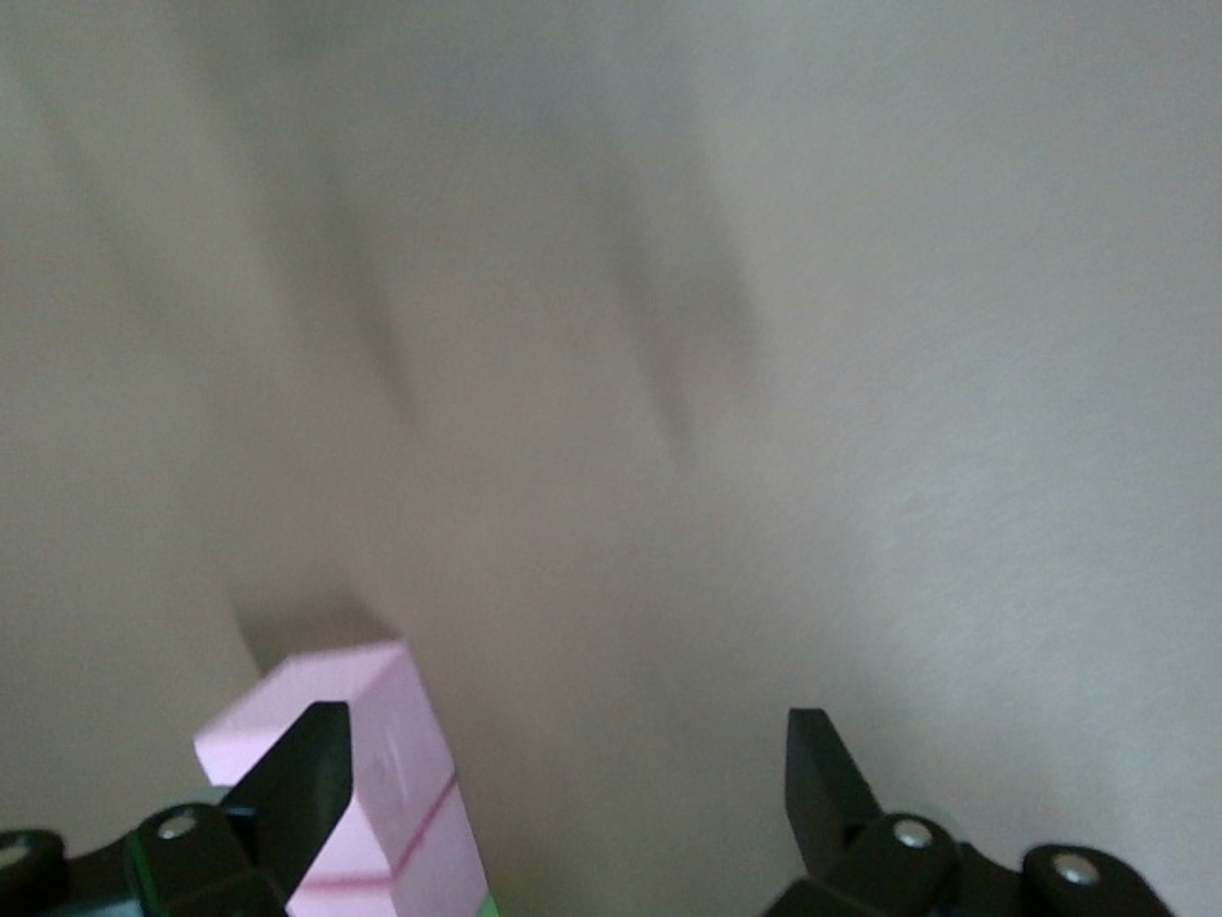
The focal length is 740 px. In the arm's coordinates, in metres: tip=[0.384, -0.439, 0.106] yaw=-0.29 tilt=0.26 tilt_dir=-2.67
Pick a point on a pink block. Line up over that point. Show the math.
Pink block: at (401, 753)
Going straight down, the gripper lands at: (648, 553)
Offset right in the picture ≈ -0.093 m
Offset up in the picture ≈ -0.079 m
Picture right, in the arm's axes = (cos(yaw), sin(yaw)) = (cos(-0.29), sin(-0.29)) = (0.958, -0.286)
Picture up, in the arm's axes = (-sin(yaw), cos(yaw)) = (0.286, 0.958)
Move = offset right × picture right + offset up × picture up = -0.093 × (0.958, -0.286) + (-0.079) × (0.286, 0.958) = (-0.112, -0.049) m
Target = tip + move = (0.384, -0.439) + (-0.112, -0.049) = (0.272, -0.488) m
Distance to move = √((-0.112)² + (-0.049)²) = 0.122 m
Lined up already (within 0.02 m)? 0.122 ≥ 0.02, so no
